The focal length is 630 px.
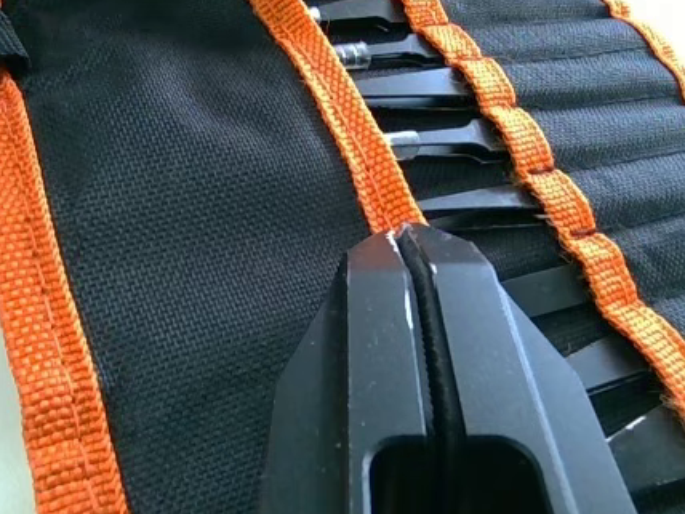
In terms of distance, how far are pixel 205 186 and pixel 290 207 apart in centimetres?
1.5

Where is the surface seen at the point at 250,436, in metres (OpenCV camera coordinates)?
(-0.013, 0.025, 0.089)

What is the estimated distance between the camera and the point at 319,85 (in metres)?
0.122

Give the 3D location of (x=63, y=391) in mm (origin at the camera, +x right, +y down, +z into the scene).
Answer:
(-38, 18, 86)

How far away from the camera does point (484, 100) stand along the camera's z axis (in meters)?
0.130

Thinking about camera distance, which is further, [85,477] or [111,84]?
[111,84]

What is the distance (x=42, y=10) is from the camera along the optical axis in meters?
0.120

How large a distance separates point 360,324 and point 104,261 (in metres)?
0.047

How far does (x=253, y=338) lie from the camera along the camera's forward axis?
0.095m

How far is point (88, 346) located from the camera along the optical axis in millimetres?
90

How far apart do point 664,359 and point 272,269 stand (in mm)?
66

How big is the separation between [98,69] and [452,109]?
0.071 metres

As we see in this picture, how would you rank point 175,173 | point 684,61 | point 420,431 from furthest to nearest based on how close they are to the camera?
point 684,61
point 175,173
point 420,431

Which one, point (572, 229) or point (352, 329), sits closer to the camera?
point (352, 329)

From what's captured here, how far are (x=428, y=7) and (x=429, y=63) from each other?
0.017m

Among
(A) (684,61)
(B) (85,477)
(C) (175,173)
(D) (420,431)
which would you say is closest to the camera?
(D) (420,431)

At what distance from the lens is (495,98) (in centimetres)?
13.1

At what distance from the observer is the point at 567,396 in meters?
0.064

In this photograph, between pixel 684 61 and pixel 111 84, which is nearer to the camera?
pixel 111 84

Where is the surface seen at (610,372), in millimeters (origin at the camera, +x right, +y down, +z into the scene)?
(43, 19, 103)

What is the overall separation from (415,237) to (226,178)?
3.4 cm

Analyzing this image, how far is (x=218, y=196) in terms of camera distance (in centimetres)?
10.5

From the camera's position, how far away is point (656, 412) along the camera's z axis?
4.00 inches
